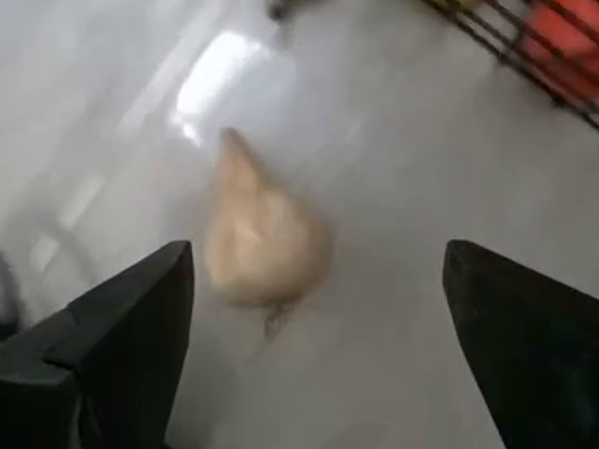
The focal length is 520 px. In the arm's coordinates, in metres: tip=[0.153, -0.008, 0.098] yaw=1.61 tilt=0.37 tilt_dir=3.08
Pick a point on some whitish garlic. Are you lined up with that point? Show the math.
Whitish garlic: pixel (263, 239)
Spot straight below the gripper: (291, 232)
Gap right in the picture ≈ -0.010 m
Gap up in the picture ≈ -0.003 m
Picture right, in the arm's axes = (cos(yaw), sin(yaw)) = (cos(1.61), sin(1.61)) = (-0.039, 0.999)
Picture up, in the arm's axes = (-sin(yaw), cos(yaw)) = (-0.999, -0.039)
Move = gap right × picture right + gap up × picture up = -0.010 × (-0.039, 0.999) + (-0.003) × (-0.999, -0.039) = (0.003, -0.010) m
Goal = tip + move = (0.153, -0.008) + (0.003, -0.010) = (0.156, -0.018) m
Length of the move = √(0.003² + (-0.010)²) = 0.010 m
Lined up (within 0.02 m)? 0.010 < 0.02, so yes
